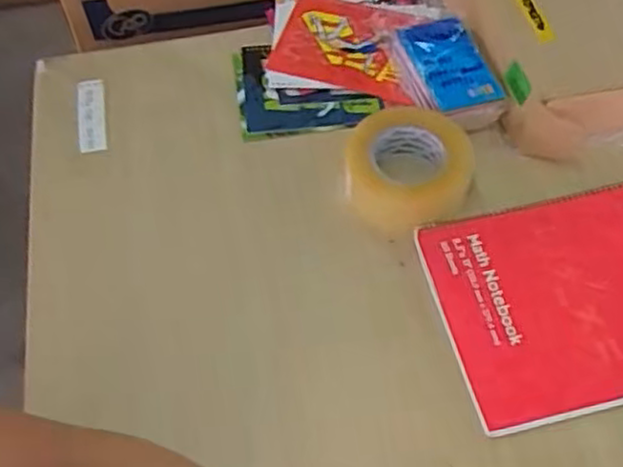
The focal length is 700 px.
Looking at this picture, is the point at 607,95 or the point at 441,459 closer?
the point at 441,459

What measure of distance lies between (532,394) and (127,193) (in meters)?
0.503

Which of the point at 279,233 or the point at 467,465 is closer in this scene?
the point at 467,465

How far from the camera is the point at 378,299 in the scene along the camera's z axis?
28.83 inches

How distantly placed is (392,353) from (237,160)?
0.293 meters

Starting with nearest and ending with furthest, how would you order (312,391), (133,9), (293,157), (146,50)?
(312,391), (293,157), (146,50), (133,9)

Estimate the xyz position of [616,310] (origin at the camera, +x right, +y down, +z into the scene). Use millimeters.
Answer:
(295, 74, 682)

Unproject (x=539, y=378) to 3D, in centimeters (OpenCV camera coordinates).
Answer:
(20.9, 13.4, 64.5)

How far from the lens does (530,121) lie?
767mm

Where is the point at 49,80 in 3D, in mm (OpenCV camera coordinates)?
(-344, -201, 906)

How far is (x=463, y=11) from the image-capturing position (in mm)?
911

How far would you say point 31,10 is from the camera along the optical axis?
2557 mm

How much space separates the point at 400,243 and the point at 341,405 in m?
0.179

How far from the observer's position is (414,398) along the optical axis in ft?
2.261

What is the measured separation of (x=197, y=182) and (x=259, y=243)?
0.108 meters

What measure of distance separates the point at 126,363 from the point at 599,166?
1.892 feet

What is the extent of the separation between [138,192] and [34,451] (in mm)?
484

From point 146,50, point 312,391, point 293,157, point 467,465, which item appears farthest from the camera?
point 146,50

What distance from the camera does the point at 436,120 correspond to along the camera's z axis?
0.761 m

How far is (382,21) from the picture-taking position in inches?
35.49

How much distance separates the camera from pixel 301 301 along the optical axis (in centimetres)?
76.7

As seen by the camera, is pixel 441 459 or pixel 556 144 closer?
pixel 441 459

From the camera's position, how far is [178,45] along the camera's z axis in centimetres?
95.9
